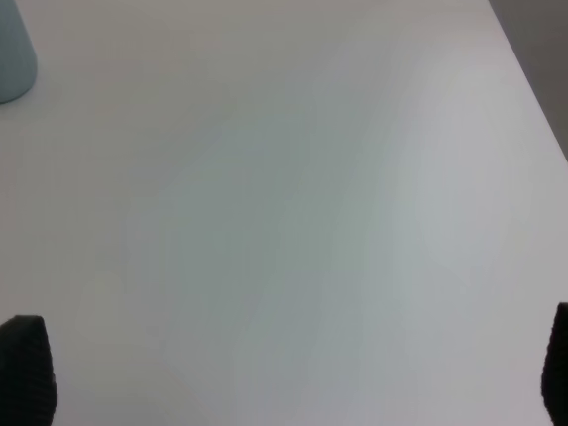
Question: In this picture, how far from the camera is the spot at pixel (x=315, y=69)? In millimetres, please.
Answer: 549 mm.

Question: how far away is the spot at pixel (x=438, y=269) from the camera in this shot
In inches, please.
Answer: 16.6 in.

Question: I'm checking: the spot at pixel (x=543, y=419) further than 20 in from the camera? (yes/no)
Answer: No.

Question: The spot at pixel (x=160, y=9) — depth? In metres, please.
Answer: 0.589 m.

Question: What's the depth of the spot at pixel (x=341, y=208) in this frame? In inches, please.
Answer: 17.7 in.

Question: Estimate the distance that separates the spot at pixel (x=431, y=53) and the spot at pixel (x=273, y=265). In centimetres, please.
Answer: 28.9 cm.

